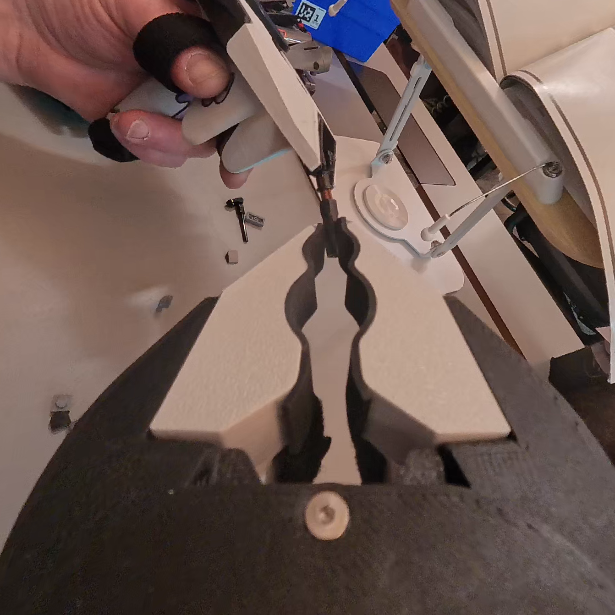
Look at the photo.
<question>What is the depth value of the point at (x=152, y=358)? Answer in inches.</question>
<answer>Somewhere near 3.2 inches.</answer>
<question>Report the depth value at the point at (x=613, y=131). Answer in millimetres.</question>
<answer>The depth is 195 millimetres.</answer>
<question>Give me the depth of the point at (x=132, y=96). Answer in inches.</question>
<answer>Close to 7.9 inches.</answer>
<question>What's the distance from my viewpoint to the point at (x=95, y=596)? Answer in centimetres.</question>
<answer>4.9 centimetres from the camera.</answer>
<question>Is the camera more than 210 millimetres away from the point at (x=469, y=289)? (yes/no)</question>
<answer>yes</answer>
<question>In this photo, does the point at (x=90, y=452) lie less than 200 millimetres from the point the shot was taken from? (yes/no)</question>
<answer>yes</answer>
